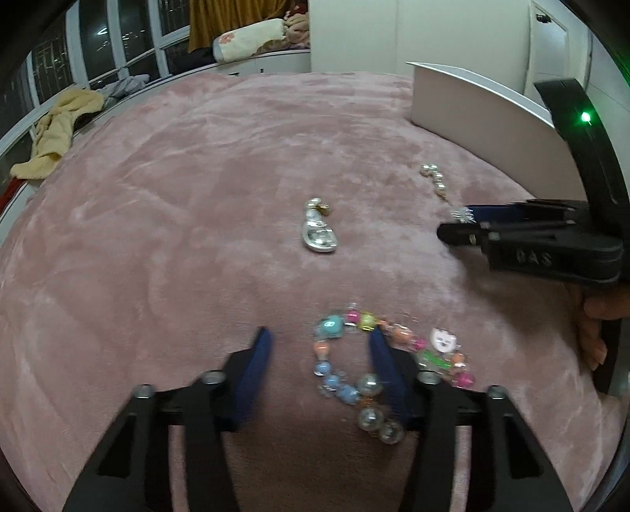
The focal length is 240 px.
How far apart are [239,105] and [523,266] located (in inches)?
15.93

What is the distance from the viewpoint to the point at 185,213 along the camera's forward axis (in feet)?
0.533

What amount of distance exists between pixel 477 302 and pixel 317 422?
0.376 feet

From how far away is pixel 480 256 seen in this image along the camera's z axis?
0.484ft

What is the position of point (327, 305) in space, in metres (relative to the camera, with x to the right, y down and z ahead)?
(0.005, 0.018, 0.126)

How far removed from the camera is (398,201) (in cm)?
17.7

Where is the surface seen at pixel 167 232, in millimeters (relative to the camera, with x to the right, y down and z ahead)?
(-109, -28, 151)

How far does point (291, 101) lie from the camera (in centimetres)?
31.5

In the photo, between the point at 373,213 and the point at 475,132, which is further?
the point at 475,132

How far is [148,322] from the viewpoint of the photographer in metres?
0.112

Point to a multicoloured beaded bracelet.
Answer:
(339, 355)

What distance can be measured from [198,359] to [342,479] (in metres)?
0.091

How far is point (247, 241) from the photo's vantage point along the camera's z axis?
0.149m

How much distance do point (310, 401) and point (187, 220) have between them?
5.79 inches

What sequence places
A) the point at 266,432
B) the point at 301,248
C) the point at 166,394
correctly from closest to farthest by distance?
the point at 166,394 < the point at 266,432 < the point at 301,248

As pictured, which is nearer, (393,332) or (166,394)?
(166,394)

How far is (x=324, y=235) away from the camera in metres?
0.152

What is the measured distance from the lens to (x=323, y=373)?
10.7cm
